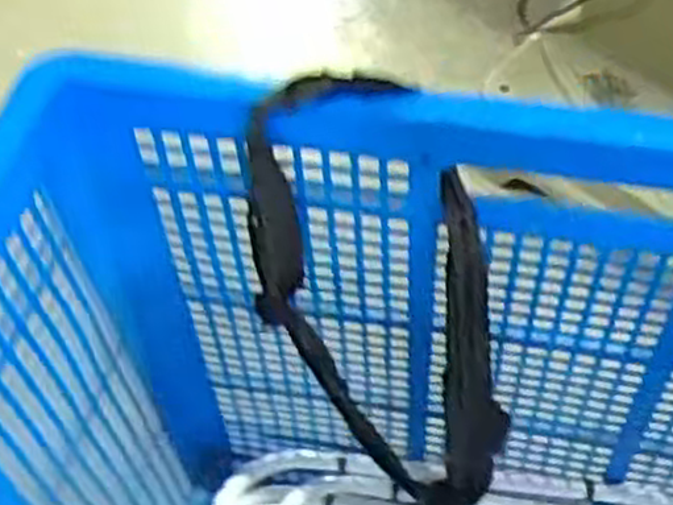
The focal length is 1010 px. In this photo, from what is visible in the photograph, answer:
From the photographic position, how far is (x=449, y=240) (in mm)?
665

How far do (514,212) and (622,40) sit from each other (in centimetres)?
87.3

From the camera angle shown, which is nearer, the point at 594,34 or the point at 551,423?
the point at 551,423

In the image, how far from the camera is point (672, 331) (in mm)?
716

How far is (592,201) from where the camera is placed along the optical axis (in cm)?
60.4

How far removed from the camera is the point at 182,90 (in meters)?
0.592

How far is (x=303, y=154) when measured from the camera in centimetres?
61.7

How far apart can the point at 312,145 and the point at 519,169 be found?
123 millimetres

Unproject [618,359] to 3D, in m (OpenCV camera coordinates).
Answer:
(0.210, 0.079, 0.757)

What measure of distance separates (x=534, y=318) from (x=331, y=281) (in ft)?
0.488

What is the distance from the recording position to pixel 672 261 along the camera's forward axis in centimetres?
64.0

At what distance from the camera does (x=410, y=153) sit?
23.59 inches

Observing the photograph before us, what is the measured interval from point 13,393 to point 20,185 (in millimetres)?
130

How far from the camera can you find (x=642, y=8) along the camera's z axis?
4.431 ft

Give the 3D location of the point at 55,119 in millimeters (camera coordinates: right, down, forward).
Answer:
(-164, -78, 587)

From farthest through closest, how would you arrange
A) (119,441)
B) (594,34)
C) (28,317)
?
(594,34), (119,441), (28,317)

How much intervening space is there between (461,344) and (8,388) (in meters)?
0.331

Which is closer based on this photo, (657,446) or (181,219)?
(181,219)

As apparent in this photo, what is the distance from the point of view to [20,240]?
59.5cm

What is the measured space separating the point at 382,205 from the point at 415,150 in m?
0.062

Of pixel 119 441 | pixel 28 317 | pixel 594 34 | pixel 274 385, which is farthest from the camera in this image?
pixel 594 34

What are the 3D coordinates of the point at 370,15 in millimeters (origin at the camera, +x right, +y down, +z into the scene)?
(54, -376, 1592)

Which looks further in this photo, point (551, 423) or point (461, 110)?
point (551, 423)
